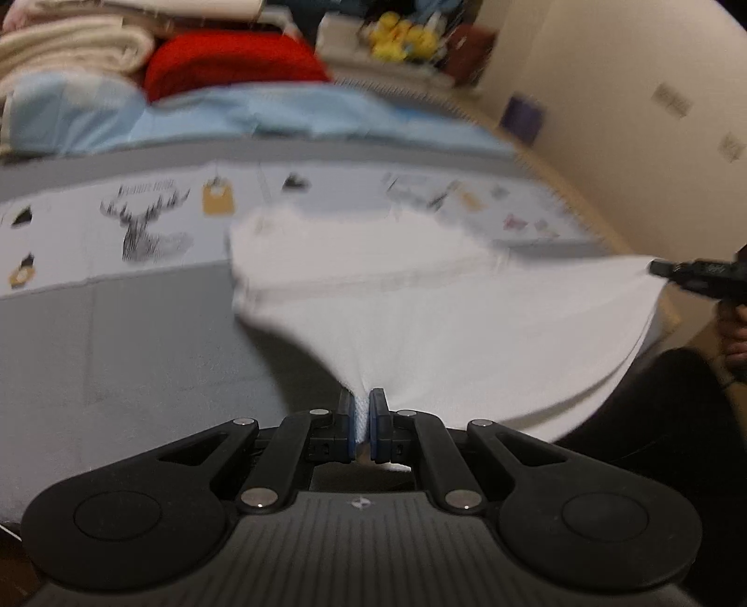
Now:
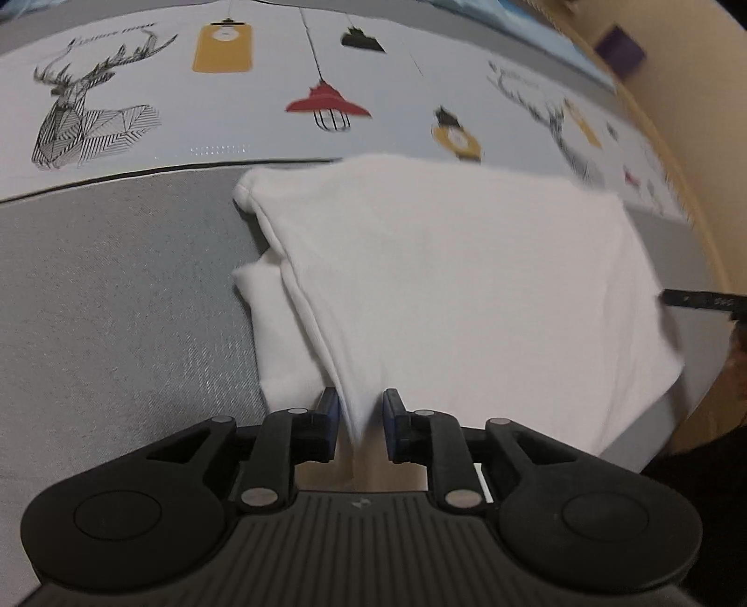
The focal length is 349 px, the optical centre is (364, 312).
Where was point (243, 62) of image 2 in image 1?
[230, 208]
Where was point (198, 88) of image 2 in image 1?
[209, 225]
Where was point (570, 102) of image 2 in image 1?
[457, 182]
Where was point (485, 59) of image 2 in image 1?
[383, 171]
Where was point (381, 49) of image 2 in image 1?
[307, 187]
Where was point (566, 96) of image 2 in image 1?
[454, 178]
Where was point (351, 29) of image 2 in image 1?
[291, 173]
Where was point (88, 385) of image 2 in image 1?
[172, 347]
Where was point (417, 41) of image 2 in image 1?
[331, 174]
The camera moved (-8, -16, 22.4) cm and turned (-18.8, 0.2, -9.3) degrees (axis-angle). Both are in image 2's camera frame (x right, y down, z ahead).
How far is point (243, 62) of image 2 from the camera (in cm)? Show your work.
Match in image 1: (230, 208)
Lens distortion: too large to triangulate
Depth by eye ≈ 25.2 cm
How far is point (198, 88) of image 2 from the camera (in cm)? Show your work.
Match in image 1: (209, 225)
Lens distortion: too large to triangulate
Depth by eye ≈ 22.6 cm
